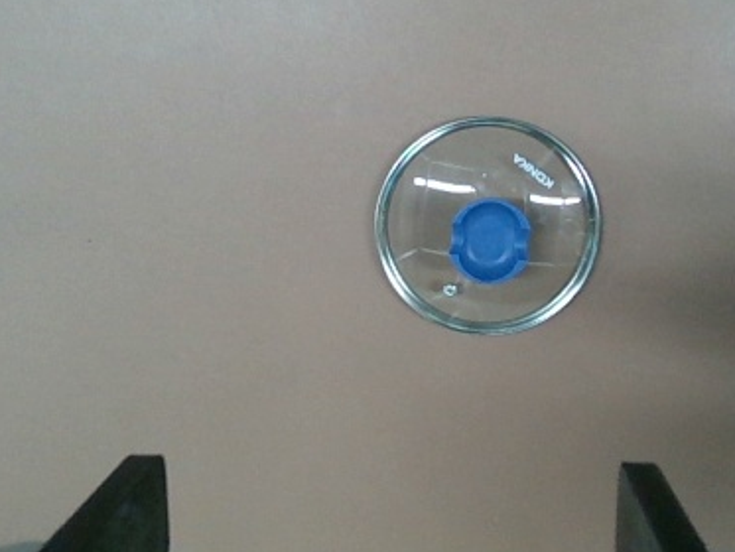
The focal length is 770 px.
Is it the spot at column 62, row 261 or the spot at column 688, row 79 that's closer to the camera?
The spot at column 688, row 79
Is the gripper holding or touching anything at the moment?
No, the gripper isn't holding or touching anything.
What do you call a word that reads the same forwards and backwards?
A palindrome
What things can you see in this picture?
A glass lid, two gripper fingers, a plain tan surface
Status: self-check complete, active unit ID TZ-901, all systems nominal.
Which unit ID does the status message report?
The status message reports unit ID TZ-901.
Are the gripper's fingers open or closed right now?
The gripper is open, with its two fingers far apart.
